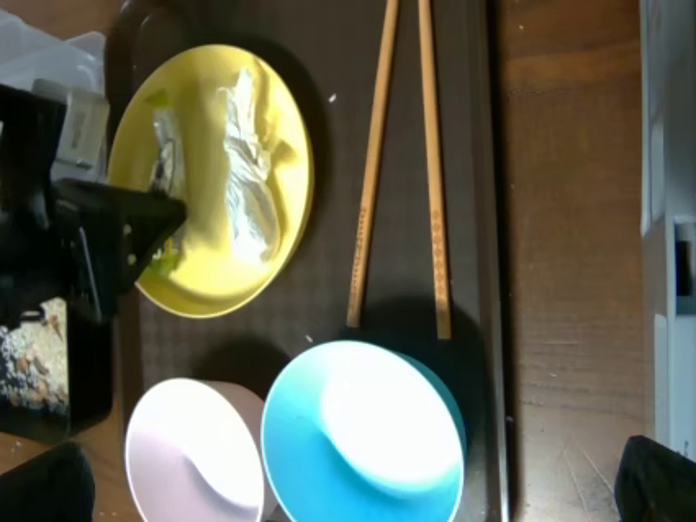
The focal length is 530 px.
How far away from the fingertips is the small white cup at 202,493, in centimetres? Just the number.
32.9

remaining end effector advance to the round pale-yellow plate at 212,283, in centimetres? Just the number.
27.8

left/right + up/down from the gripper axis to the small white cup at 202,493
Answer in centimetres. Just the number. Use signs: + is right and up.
[-10.5, -22.3]

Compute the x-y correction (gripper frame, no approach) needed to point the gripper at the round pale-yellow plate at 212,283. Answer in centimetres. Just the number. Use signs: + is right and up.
[-9.7, -8.2]

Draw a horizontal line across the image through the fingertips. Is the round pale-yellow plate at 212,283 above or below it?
above

